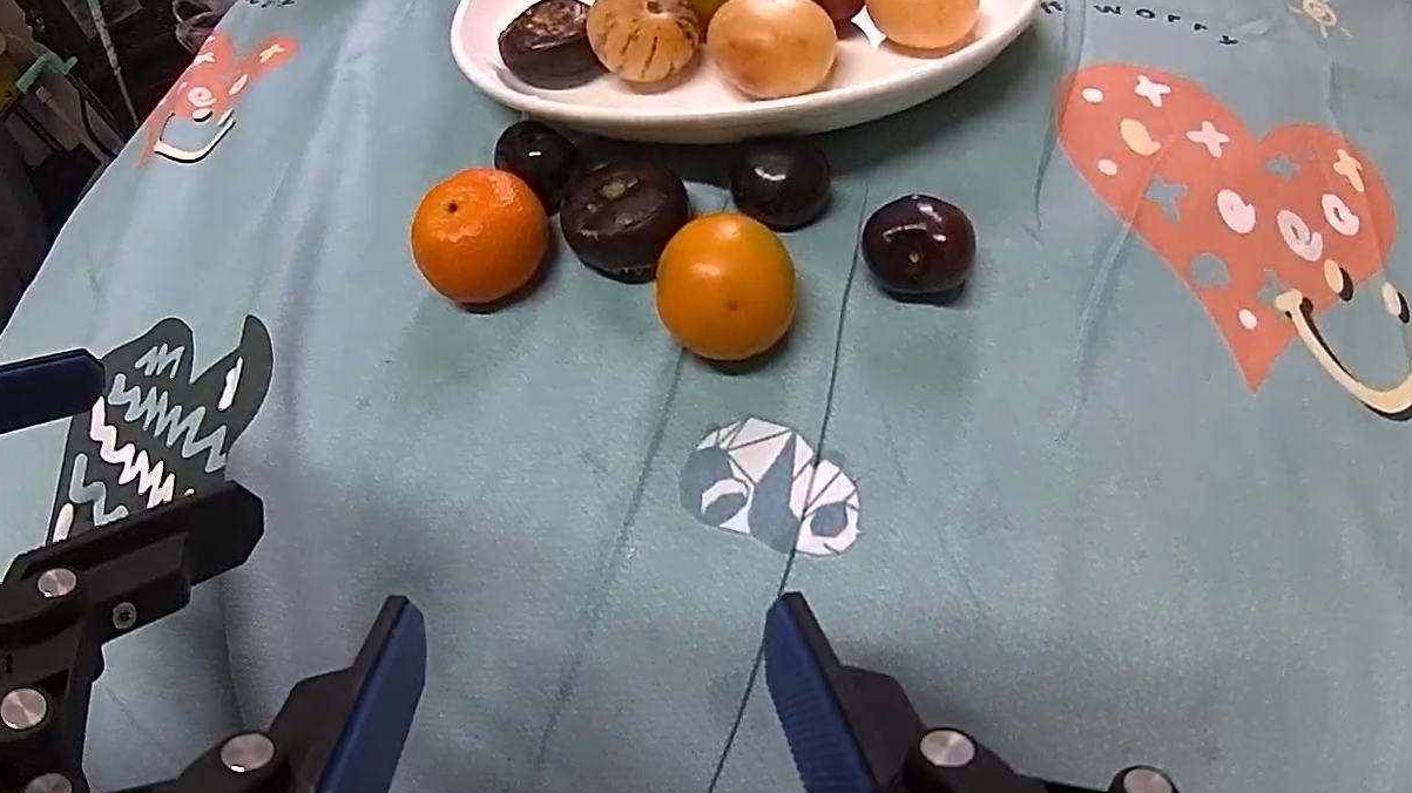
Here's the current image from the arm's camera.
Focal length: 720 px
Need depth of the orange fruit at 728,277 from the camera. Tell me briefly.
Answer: Measured from the camera, the orange fruit at 728,277 is 17.4 centimeters away.
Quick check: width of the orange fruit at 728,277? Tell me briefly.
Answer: In reality, the orange fruit at 728,277 is 3.6 centimeters wide.
